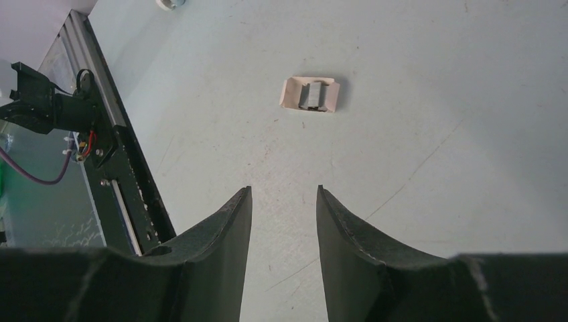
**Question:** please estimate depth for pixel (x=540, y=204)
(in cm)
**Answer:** 21.3 centimetres

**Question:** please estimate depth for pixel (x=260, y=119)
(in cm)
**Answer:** 35.2 centimetres

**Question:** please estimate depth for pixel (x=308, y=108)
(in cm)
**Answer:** 30.8 centimetres

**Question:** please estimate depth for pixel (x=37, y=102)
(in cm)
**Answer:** 44.0 centimetres

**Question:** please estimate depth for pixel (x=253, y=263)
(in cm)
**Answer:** 33.7 centimetres

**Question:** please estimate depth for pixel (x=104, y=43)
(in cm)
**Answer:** 56.8 centimetres

